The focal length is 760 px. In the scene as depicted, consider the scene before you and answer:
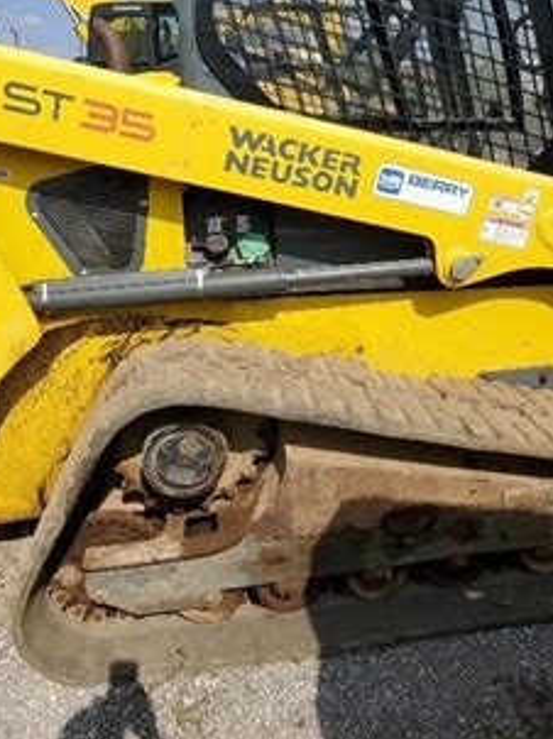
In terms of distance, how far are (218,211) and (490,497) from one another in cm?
139

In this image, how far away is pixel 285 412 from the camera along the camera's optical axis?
232 centimetres

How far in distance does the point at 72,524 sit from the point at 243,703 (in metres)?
0.81

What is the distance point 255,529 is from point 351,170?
1.27 m

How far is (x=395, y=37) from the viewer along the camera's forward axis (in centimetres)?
267

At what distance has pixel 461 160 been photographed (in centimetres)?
259

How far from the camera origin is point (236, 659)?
2.77 m

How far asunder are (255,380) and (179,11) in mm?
1356

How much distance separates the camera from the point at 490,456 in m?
2.67

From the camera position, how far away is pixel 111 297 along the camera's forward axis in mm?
2621

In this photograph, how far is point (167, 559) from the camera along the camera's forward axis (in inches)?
105

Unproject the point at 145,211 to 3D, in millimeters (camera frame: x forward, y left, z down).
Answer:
(2666, 466, -571)

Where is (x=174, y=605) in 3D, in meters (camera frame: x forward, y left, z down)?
(2.75, 0.35, 0.80)

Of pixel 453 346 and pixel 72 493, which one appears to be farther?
pixel 453 346

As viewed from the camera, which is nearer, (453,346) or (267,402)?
(267,402)

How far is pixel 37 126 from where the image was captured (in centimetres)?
239

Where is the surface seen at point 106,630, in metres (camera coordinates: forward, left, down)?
(2.77, 0.59, 0.89)

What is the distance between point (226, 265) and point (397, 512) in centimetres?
106

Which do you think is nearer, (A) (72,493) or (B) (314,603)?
(A) (72,493)

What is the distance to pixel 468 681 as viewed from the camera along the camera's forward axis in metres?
2.65

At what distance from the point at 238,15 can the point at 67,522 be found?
1848 millimetres
